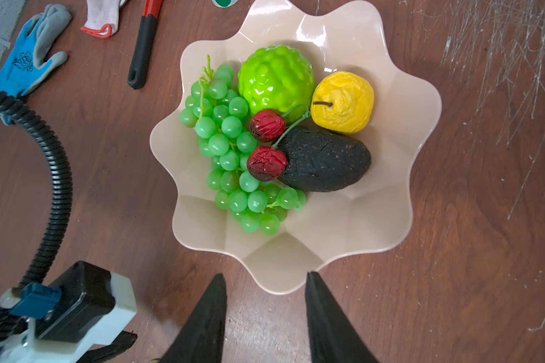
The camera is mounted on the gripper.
**Question:** Pick the one closer to the gripper's fingertips: the pale pink fruit bowl near (x=410, y=106) or the yellow lemon?
**Answer:** The yellow lemon.

**Question:** Which should be considered closer to the gripper's fingertips, the dark avocado or the bumpy lime-green ball?
**Answer:** The dark avocado.

